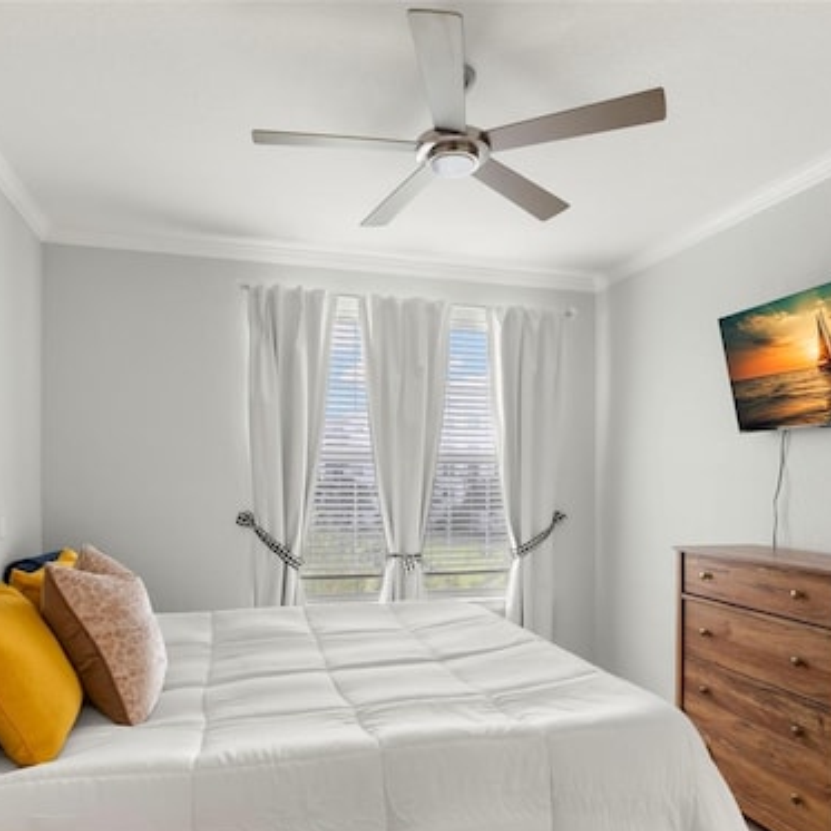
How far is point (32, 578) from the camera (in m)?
2.00
